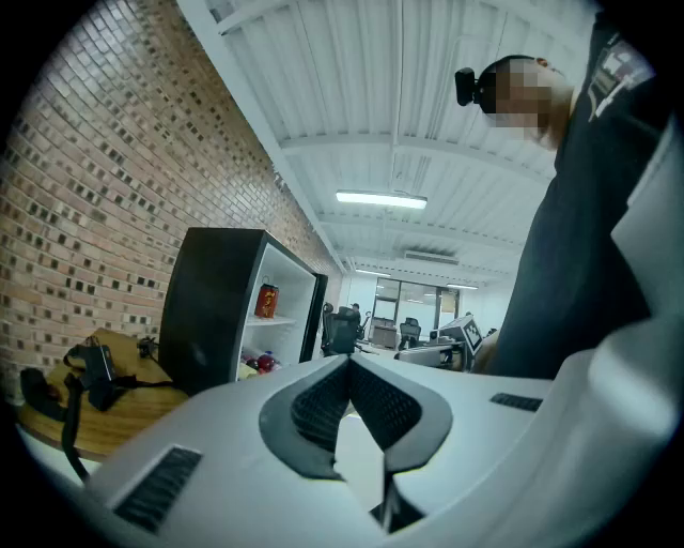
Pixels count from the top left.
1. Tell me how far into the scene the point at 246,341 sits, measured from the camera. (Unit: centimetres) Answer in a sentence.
The point at 246,341 appears at a camera distance of 62.3 cm.
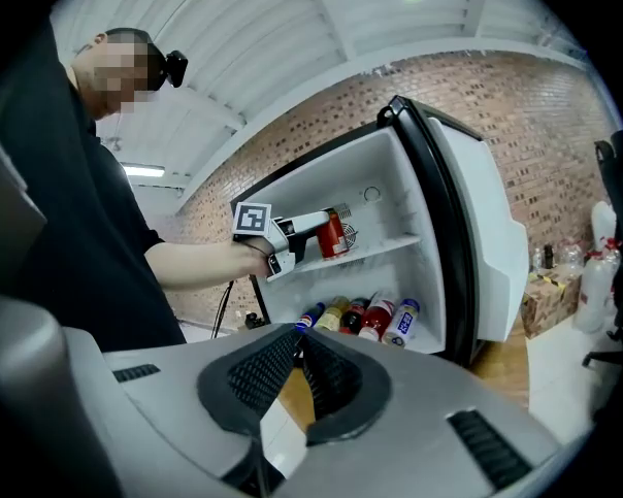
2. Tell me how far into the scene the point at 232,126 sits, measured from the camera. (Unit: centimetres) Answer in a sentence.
The point at 232,126 appears at a camera distance of 165.3 cm.
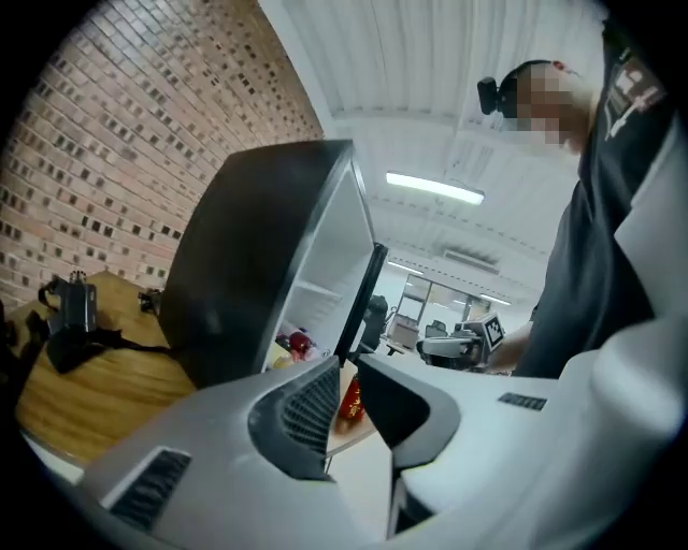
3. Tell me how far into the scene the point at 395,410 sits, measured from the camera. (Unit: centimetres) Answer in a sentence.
The point at 395,410 appears at a camera distance of 6.9 cm.
